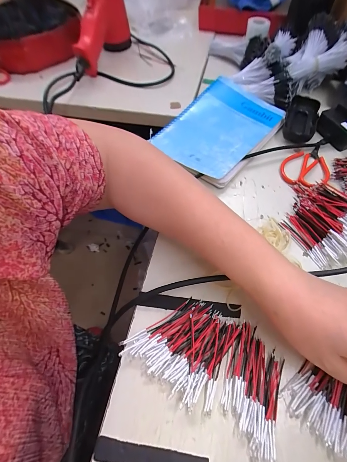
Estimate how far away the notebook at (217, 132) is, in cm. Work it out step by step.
Endpoints: (251, 94), (183, 165)
Actual span ~ 17.1 cm
Span in pixels = sqrt((251 - 183)**2 + (165 - 94)**2) = 98 px
Focal length ~ 230 px
Distance from the camera = focal length * actual span / span in pixels = 230 * 17.1 / 98 = 40.1 cm
